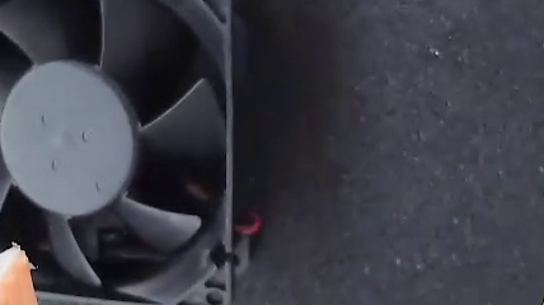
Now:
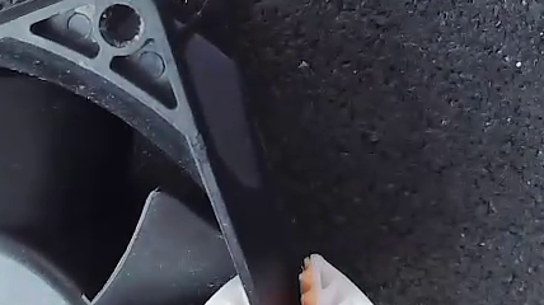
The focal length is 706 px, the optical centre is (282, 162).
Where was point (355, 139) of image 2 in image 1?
[345, 89]
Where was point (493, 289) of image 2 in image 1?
[421, 190]
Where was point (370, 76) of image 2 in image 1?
[356, 55]
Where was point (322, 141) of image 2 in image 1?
[327, 90]
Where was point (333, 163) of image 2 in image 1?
[332, 103]
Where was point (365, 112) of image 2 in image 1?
[352, 75]
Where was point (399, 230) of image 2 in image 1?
[366, 146]
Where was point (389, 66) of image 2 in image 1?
[367, 50]
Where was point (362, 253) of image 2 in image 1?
[344, 160]
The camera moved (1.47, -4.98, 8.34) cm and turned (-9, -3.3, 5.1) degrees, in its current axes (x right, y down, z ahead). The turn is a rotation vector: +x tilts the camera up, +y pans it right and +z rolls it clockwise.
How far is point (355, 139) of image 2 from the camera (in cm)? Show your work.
In image 1: (345, 89)
Lens distortion: small
Corrected for the turn = (345, 89) rotated by (9, 3.3, -5.1) degrees = (377, -34)
Parallax in y = -34 - 139 = -173 px
Pixels from centre = -34 - 162 = -196 px
Depth = (focal length * move down - pixels from centre * move ahead) / parallax = (706 * (-4.98) - (-196) * 8.34) / (-173) = (-3515.88 - (-1634.64)) / (-173) = -1881.24 / (-173) = 10.9 cm
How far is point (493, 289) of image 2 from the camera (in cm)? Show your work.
In image 1: (421, 190)
Lens distortion: too large to triangulate
Depth: about 11.6 cm
